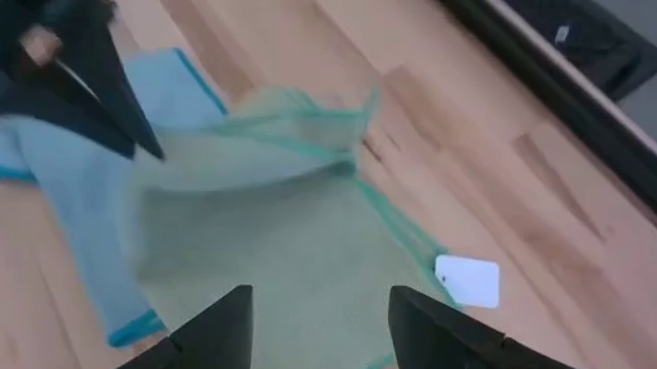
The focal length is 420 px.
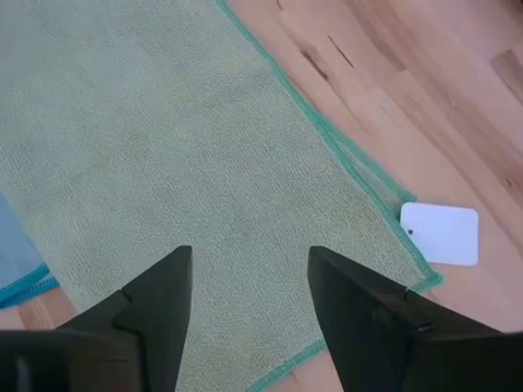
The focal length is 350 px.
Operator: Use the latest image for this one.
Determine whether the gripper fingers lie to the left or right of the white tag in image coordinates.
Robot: Left.
